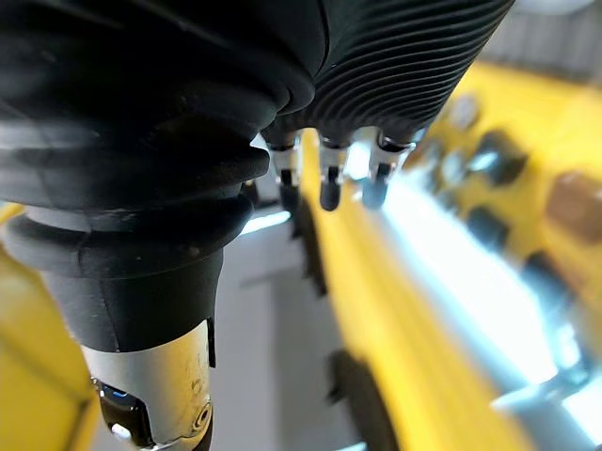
<question>Determine whether the spot at pixel x=178, y=355 or the spot at pixel x=103, y=140 is closer to the camera.</question>
<answer>spot at pixel x=103, y=140</answer>
<question>please estimate depth for the spot at pixel x=298, y=131
(Unit: centimeters)</question>
<answer>11.8</answer>
<question>which one closer to camera, the spot at pixel x=295, y=126 or the spot at pixel x=34, y=147?</question>
<answer>spot at pixel x=34, y=147</answer>
<question>The spot at pixel x=128, y=330 closer than 10 centimeters to the lens? Answer yes or no.</question>
<answer>yes</answer>
<question>Say the depth of the spot at pixel x=281, y=69. (Unit: centimeters)</question>
<answer>5.4</answer>
<question>What's the as-the-crow-flies distance from the spot at pixel x=295, y=126 to the spot at pixel x=34, y=147? (Unit: centimeters)</question>
<answer>8.1</answer>
